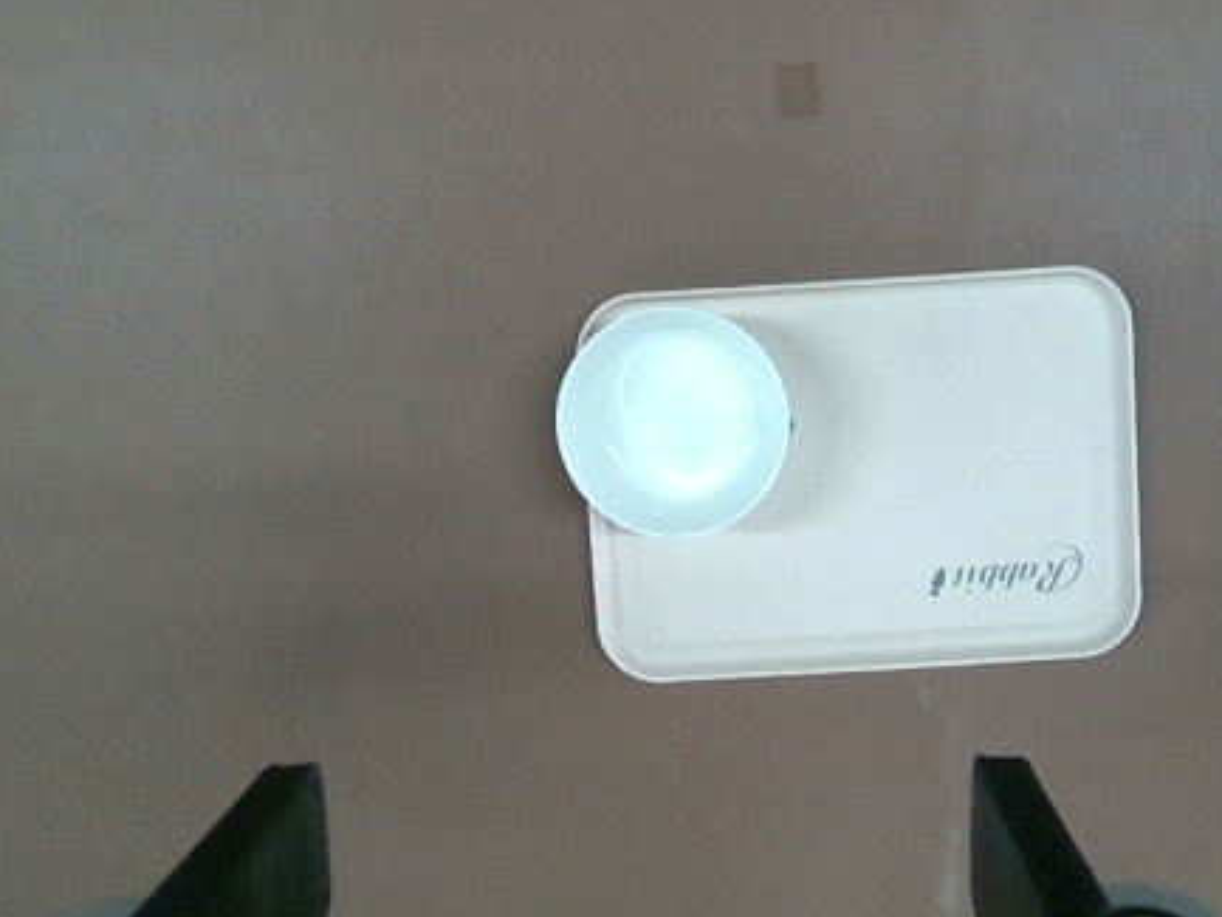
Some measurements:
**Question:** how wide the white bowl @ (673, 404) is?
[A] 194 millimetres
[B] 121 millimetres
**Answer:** B

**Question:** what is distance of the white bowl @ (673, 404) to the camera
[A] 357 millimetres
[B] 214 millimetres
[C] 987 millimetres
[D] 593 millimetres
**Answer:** D

